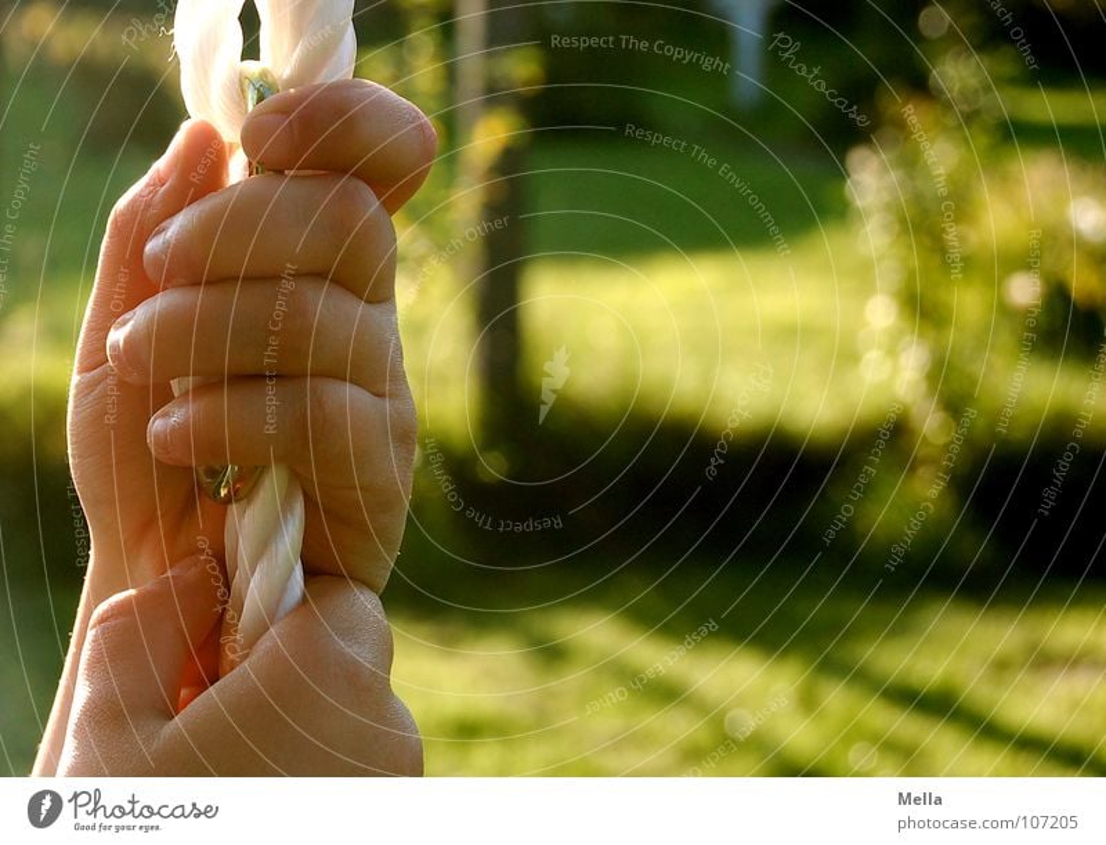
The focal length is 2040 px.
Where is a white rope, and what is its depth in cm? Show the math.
Position in the image: (263, 562)
Edges: (230, 670), (279, 465)
Span in pixels = √((279 − 230)² + (670 − 465)²) = 211 px
Real span ≈ 3.1 cm
Distance from the camera = focal length × real span ÷ span in pixels = 2040 × 3.1 ÷ 211 = 30.0 cm
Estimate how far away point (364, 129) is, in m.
0.295
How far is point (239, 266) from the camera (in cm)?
30.1
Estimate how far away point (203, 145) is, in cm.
30.8
